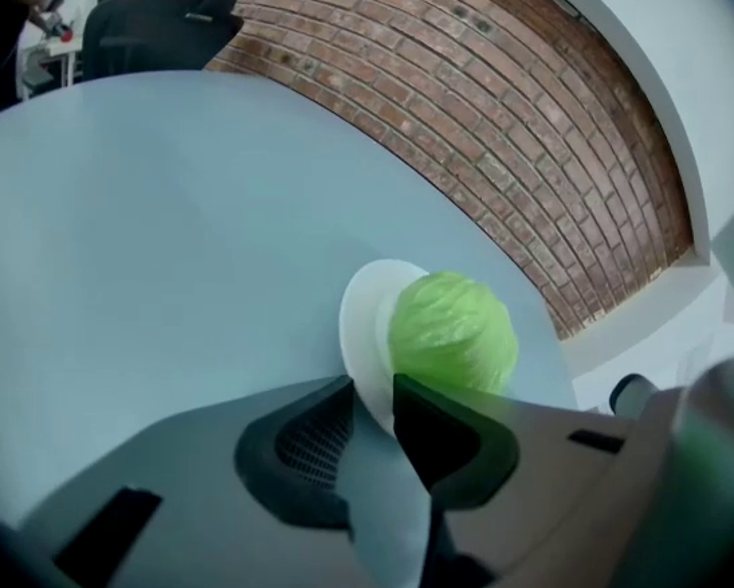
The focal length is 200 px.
1. Need to know the nearer one: the surface at <459, 258> or the surface at <293, 290>.
the surface at <293, 290>
2. closer one? the surface at <533, 381> / the surface at <522, 340>
the surface at <533, 381>
3. Say whether the surface at <302, 177> is located less than 7.9cm from the camera that shot this. (Y/N)
N
